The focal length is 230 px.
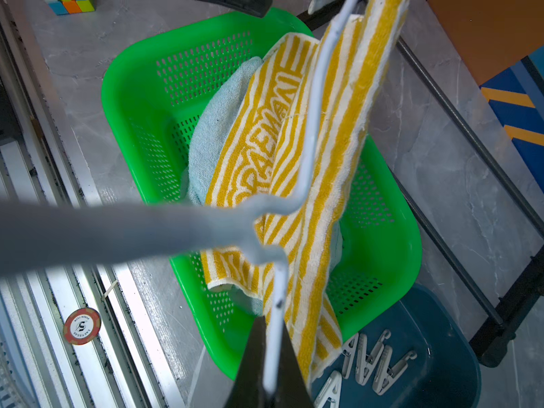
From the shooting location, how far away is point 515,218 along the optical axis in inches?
16.86

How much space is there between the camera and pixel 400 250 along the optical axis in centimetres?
28.4

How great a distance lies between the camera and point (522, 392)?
1.235 ft

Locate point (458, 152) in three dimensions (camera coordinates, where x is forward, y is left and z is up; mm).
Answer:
(430, -349, 90)

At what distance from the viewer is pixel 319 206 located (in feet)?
0.54

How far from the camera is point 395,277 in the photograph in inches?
10.68

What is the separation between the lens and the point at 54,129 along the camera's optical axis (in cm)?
32.5

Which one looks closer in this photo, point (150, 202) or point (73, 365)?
point (150, 202)

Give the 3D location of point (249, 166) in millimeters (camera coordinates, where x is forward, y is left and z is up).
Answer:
(290, 30, 45)

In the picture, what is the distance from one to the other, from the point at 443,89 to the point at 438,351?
435mm

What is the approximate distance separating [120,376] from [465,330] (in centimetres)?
51.2

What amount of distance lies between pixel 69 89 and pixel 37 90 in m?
0.05

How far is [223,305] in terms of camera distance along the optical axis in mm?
272

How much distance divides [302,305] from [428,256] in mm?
334

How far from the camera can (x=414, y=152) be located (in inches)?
16.29

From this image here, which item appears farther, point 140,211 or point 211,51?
point 211,51
